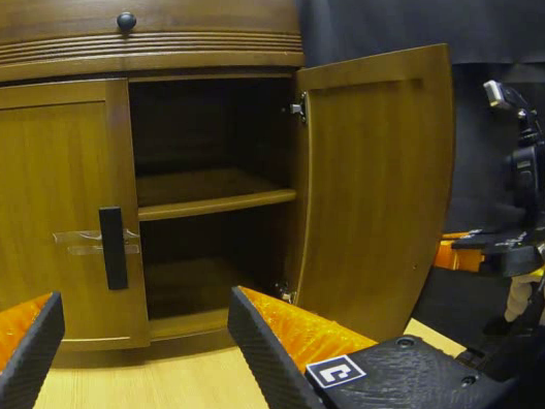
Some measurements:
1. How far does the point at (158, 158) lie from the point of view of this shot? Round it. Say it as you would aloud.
seventy-four centimetres
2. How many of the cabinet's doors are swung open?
One door is swung open.
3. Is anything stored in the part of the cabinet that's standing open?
No, the open part of the cabinet looks empty.
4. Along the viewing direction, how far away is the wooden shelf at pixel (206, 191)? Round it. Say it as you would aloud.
fifty-four centimetres
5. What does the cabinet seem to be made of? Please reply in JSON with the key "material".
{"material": "wood"}
